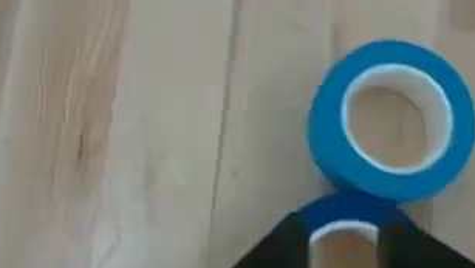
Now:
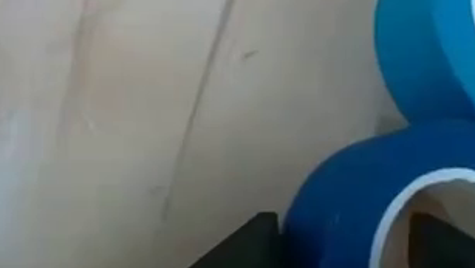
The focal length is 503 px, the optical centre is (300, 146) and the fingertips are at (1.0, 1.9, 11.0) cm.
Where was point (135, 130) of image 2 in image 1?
[184, 227]
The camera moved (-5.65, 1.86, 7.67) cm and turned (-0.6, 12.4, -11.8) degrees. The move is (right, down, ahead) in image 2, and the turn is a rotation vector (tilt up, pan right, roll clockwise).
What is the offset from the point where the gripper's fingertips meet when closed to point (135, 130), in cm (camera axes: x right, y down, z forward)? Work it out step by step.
Match in image 1: (184, 227)
Lens distortion: small
Corrected for the turn = (184, 227) rotated by (0.6, -12.4, 11.8) degrees = (47, 189)
Disparity in x = 47 - 135 = -88 px
Pixels from centre = 47 - 300 = -253 px
Depth = (focal length × move right - pixels from centre × move ahead) / disparity = (503 × (-5.65) - (-253) × 7.67) / (-88) = (-2841.95 - (-1940.51)) / (-88) = -901.44 / (-88) = 10.2 cm
Right of the camera = (x - centre x) × depth / focal length = (135 - 300) × 10.2 / 503 = -3.3 cm
Down from the camera = (y - centre y) × depth / focal length = (130 - 146) × 10.2 / 503 = -0.3 cm
From the fingertips = (right, down, depth) - fingertips = (-3.3, -0.3, 10.2) - (1.0, 1.9, 11.0) = (-4.3, -2.2, -0.8) cm
Between the fingers? no
